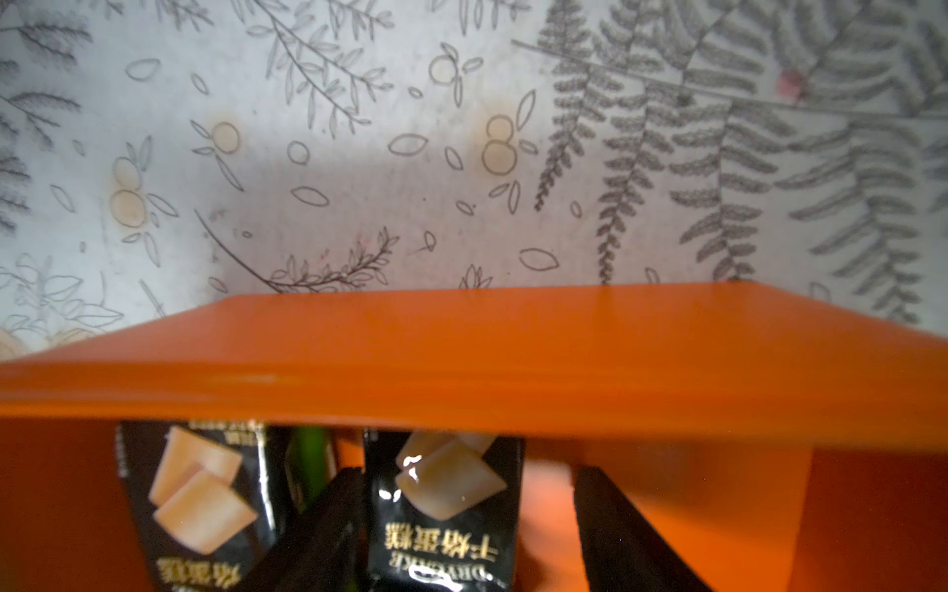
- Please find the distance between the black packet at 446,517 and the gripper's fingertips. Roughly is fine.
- 0.01 meters
